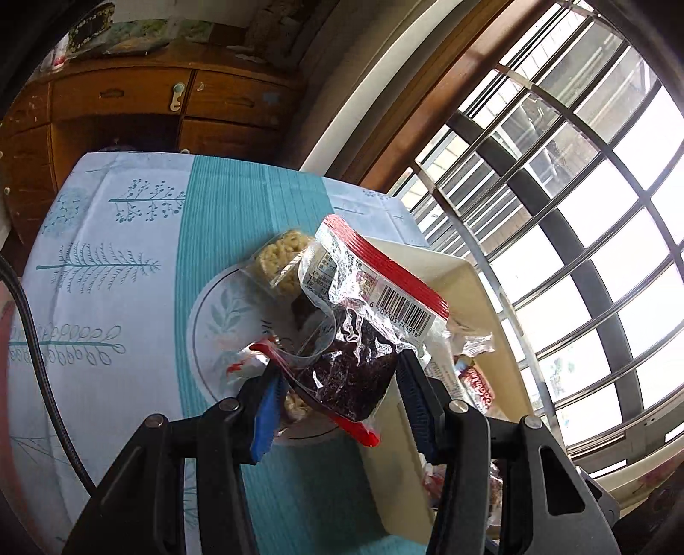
Operator: Give me the depth of the tabletop at 128,239. Give it in cm. Roughly is fine. Answer in JSON.
Robot: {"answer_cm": 21}
Operator: Does the spot at 124,290 fall at a range of less than 10 cm from the camera? Answer in JSON.
Robot: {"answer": false}
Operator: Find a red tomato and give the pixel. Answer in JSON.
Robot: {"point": null}
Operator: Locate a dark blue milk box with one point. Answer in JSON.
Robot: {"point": null}
